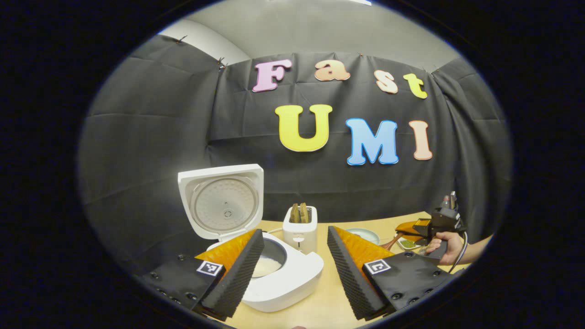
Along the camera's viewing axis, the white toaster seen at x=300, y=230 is 0.49 metres out.
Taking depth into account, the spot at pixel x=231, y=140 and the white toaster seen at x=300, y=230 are 0.76 metres apart.
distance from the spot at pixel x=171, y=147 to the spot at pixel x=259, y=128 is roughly 0.57 metres
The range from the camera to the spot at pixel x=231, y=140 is 0.90 metres.
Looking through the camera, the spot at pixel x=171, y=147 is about 0.62 metres away.
